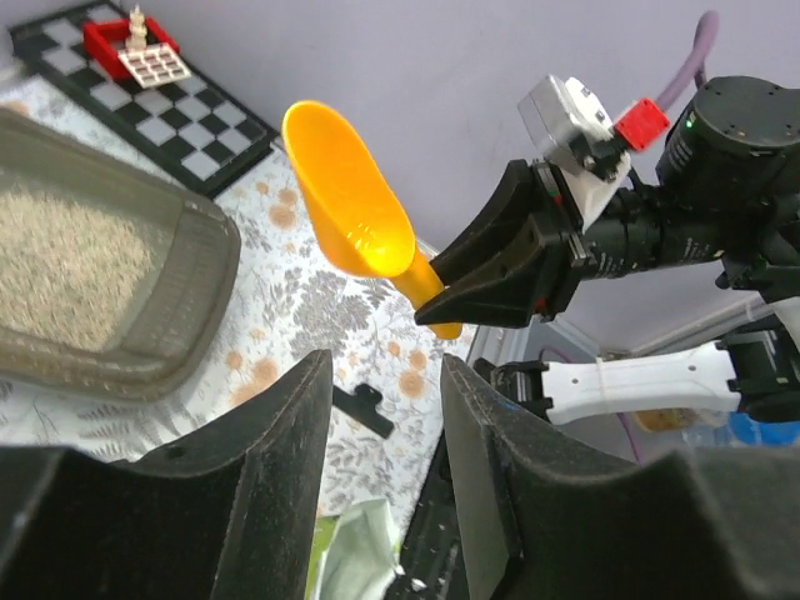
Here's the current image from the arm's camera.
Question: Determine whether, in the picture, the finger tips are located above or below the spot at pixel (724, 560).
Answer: Above.

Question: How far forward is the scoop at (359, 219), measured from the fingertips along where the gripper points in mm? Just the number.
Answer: 133

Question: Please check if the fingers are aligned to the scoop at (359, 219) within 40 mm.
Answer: Nope.

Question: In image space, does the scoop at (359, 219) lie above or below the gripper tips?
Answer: Above.

